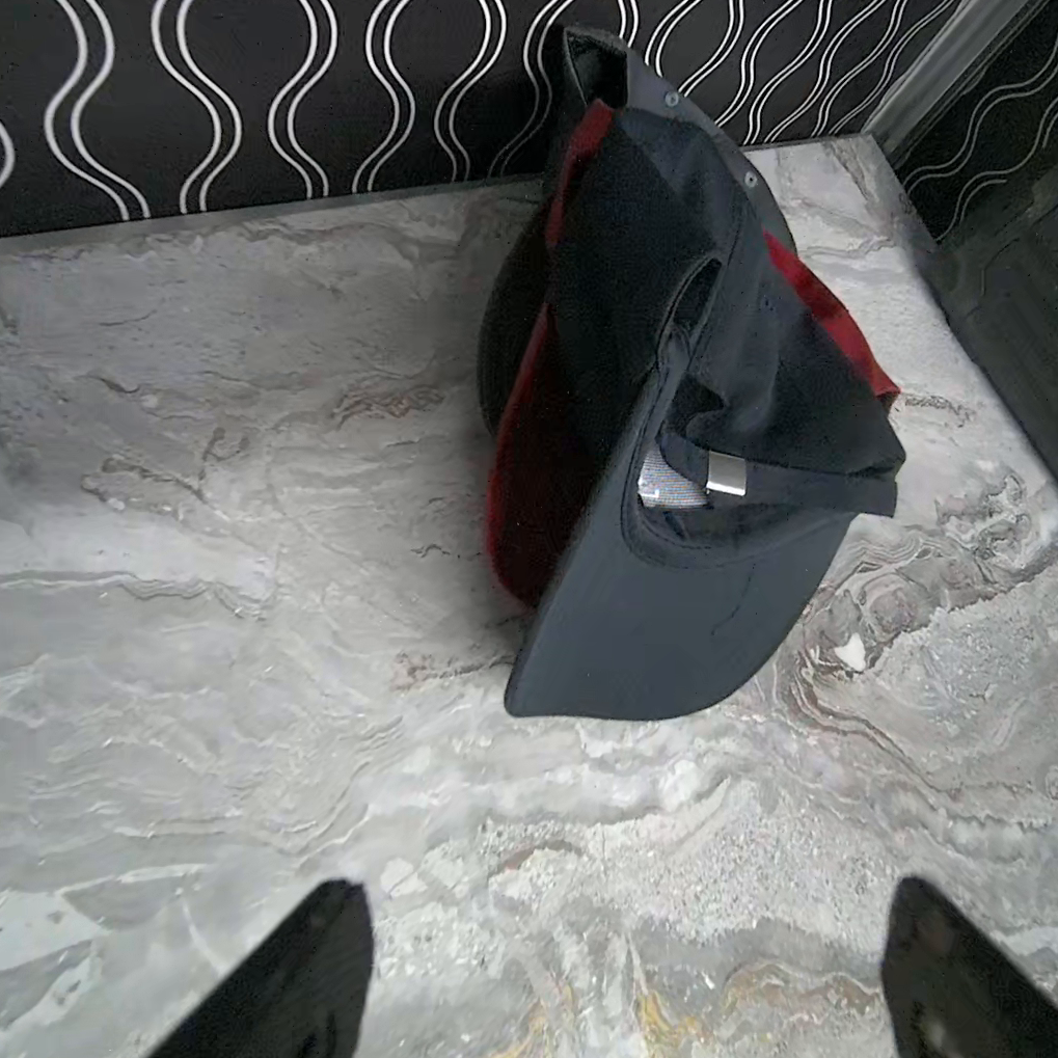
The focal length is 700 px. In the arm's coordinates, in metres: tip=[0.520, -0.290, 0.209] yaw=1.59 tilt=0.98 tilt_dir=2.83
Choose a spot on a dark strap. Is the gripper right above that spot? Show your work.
Dark strap: at (772, 485)
Going straight down, the gripper lands at: (403, 892)
Error right in the picture ≈ 0.126 m
Error up in the picture ≈ 0.150 m
Picture right, in the arm's axes = (cos(yaw), sin(yaw)) = (cos(1.59), sin(1.59)) = (-0.019, 1.000)
Picture up, in the arm's axes = (-sin(yaw), cos(yaw)) = (-1.000, -0.019)
Move = error right × picture right + error up × picture up = 0.126 × (-0.019, 1.000) + 0.150 × (-1.000, -0.019) = (-0.152, 0.123) m
New position = tip + move = (0.520, -0.290) + (-0.152, 0.123) = (0.368, -0.167) m
Distance to move = √((-0.152)² + 0.123²) = 0.196 m
Lined up (within 0.02 m)? 0.196 ≥ 0.02, so no
